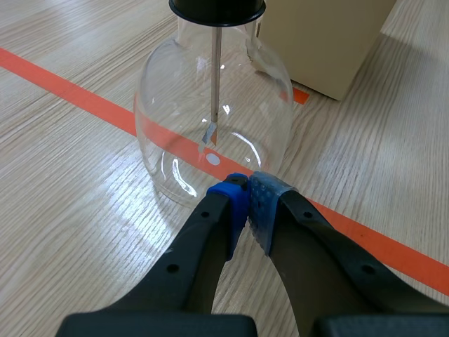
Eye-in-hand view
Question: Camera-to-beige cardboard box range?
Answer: Approx. 231 millimetres

